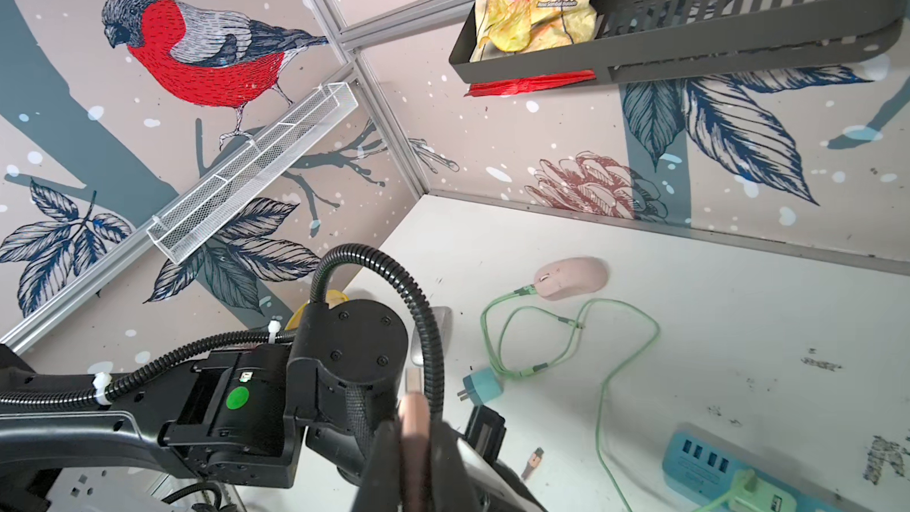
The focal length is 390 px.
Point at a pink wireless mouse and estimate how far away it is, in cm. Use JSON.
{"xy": [578, 275], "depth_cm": 61.3}
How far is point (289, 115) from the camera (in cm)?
78.7
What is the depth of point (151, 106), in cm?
67.1
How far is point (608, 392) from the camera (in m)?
0.506
